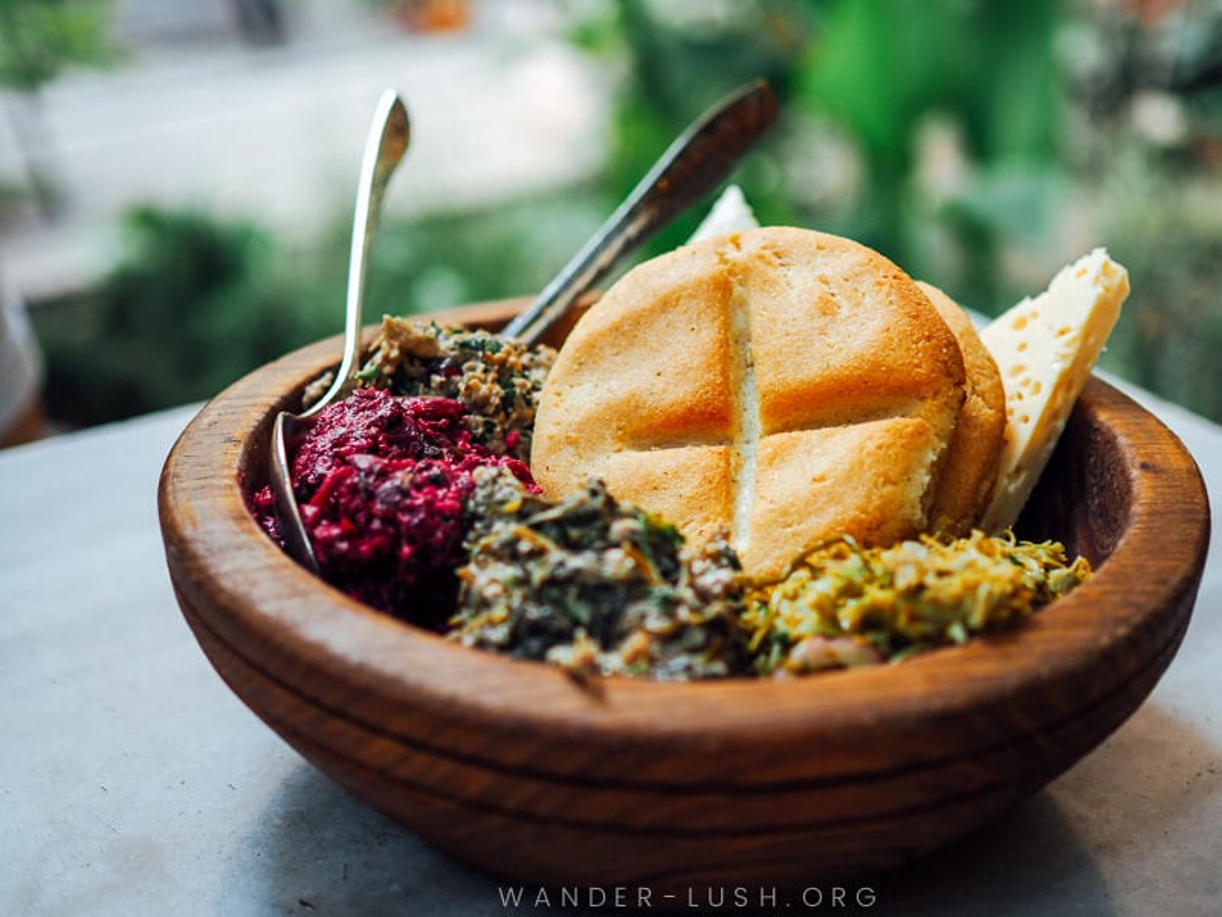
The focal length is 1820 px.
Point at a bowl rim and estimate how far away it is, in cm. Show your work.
Location: (656, 712)
Edges: (182, 598), (1175, 644)
Span in the image = √((1175 - 182)² + (644 - 598)²) = 994 px
True span ≈ 22.0 cm
Distance from the camera = focal length · true span / span in the image = 1820 · 22.0 / 994 = 40.3 cm
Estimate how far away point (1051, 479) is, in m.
0.519
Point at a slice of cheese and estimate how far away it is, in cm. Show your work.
Location: (1048, 369)
Edges: (987, 531), (1094, 249)
Span in the image = √((1094 - 987)² + (531 - 249)²) = 302 px
True span ≈ 8.3 cm
Distance from the camera = focal length · true span / span in the image = 1820 · 8.3 / 302 = 50.0 cm
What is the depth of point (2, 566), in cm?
61.2
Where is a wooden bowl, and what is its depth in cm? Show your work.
Location: (686, 737)
Edges: (228, 683), (1152, 683)
Span in the image = 1152 - 228 = 924 px
True span ≈ 20.1 cm
Distance from the camera = focal length · true span / span in the image = 1820 · 20.1 / 924 = 39.6 cm
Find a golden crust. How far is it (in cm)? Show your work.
Location: (758, 395)
Edges: (544, 395), (963, 392)
Span in the image = √((963 - 544)² + (395 - 392)²) = 419 px
True span ≈ 11.3 cm
Distance from the camera = focal length · true span / span in the image = 1820 · 11.3 / 419 = 49.1 cm
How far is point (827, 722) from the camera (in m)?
0.381
